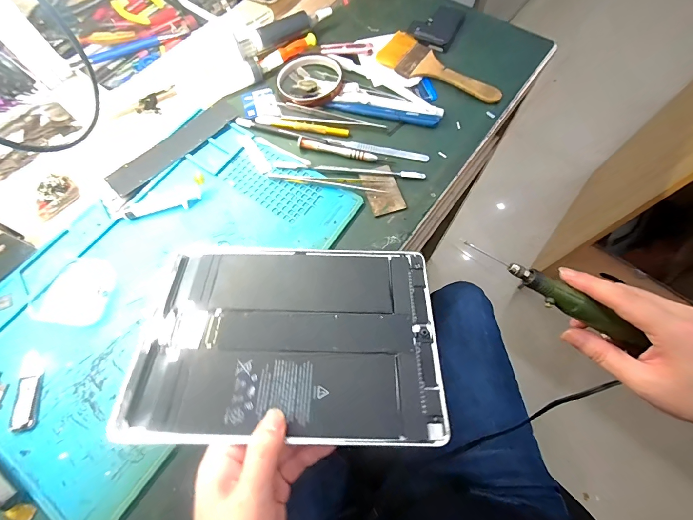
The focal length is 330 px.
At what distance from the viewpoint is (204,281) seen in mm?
313

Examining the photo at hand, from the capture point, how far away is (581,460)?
3.212 ft

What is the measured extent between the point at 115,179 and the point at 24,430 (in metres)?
0.249

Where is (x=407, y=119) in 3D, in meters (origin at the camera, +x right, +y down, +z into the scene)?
(0.073, -0.167, 0.394)

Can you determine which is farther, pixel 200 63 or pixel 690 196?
pixel 690 196

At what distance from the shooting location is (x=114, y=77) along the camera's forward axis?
440mm

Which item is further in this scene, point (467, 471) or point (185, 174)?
point (467, 471)

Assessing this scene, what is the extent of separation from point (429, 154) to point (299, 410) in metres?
0.301

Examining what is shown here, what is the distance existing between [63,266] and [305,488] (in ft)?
1.267

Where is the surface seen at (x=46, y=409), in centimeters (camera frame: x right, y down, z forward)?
(-26.0, 12.9, 28.6)

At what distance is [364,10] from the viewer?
481mm

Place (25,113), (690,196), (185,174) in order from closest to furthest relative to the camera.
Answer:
(185,174)
(25,113)
(690,196)

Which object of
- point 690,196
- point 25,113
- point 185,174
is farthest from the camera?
point 690,196

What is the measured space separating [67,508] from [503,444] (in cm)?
46.3

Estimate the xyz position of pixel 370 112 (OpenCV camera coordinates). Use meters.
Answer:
(0.030, -0.179, 0.400)

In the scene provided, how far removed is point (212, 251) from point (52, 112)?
30.8 cm

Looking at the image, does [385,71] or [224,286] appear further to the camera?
[385,71]

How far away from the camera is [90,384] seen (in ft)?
0.968

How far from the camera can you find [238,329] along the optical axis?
28.9 centimetres

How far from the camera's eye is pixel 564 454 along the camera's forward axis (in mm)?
1003

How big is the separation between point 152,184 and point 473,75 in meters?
0.413

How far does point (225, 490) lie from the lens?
21.8 cm

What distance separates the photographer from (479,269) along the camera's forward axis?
1105 millimetres
